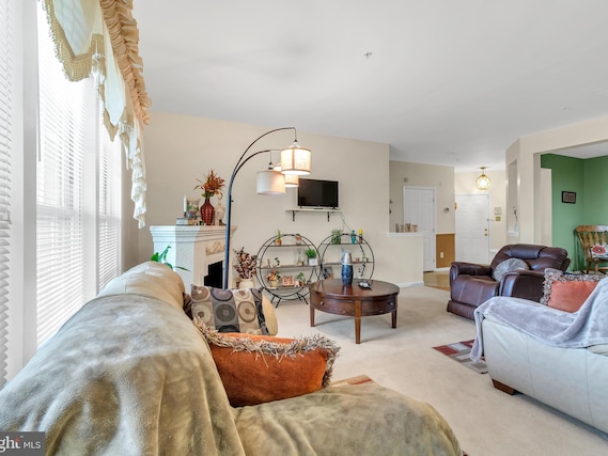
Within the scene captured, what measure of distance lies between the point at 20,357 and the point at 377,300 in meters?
2.71

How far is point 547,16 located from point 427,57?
86 cm

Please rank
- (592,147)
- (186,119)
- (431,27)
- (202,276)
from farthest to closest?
(592,147) > (186,119) > (202,276) > (431,27)

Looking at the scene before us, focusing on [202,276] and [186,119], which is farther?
[186,119]

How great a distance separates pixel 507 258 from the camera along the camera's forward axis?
411 cm

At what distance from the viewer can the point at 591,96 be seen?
139 inches

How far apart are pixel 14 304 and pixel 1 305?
57 millimetres

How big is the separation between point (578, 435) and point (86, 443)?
238cm

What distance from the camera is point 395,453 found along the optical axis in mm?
857

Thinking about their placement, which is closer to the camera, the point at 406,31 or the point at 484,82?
the point at 406,31

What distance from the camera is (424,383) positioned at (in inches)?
91.3

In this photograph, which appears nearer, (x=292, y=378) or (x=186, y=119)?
(x=292, y=378)

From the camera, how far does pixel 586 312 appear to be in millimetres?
1676

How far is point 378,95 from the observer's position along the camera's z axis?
3632 millimetres

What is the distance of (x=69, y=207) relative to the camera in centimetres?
175

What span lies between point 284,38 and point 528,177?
477cm

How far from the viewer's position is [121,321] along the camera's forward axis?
779 millimetres

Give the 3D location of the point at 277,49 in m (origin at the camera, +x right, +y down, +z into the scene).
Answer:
(-0.23, -1.54, 2.70)

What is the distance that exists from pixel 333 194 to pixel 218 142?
1978 millimetres

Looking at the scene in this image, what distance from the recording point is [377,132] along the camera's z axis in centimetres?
510

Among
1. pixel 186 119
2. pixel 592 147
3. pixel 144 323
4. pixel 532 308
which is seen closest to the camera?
pixel 144 323

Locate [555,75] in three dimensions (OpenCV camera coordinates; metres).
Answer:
(2.52, -1.53, 3.06)

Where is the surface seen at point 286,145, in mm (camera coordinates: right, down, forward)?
(-266, -1313, 4995)
